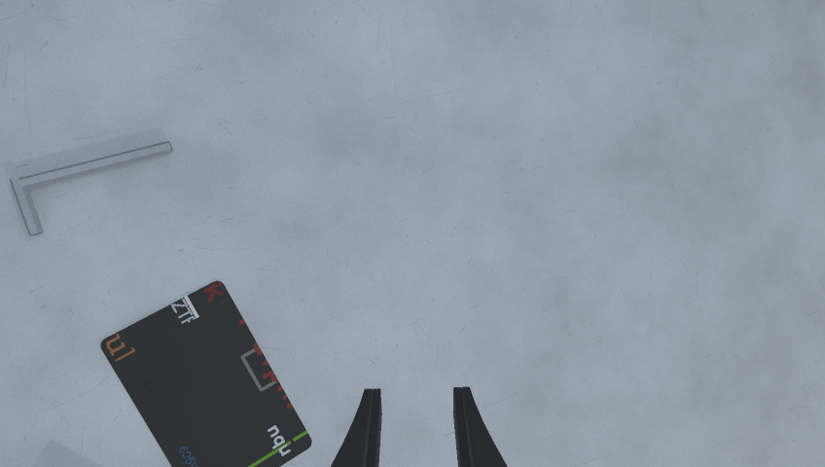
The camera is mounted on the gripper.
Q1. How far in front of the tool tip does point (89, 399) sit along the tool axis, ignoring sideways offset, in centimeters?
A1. Estimated 5.0 centimeters.

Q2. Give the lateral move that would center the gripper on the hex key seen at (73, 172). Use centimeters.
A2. Should be 13.8 centimeters to the left.

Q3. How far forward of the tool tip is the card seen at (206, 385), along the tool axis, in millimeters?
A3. About 61 millimeters.

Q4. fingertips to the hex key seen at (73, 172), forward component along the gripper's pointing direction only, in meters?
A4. I'd say 0.088 meters.

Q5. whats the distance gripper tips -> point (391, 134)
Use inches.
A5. approx 5.5 inches

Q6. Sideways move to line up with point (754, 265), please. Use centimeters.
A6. Just about 19.7 centimeters to the right.

